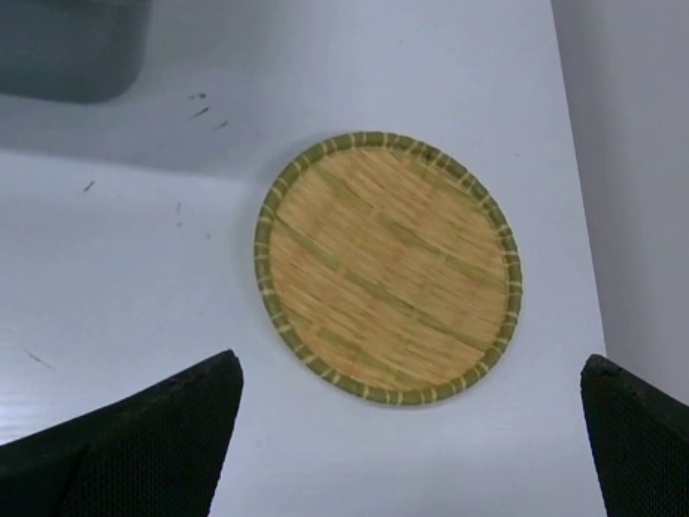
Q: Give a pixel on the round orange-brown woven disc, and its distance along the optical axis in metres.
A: (387,268), 0.373 meters
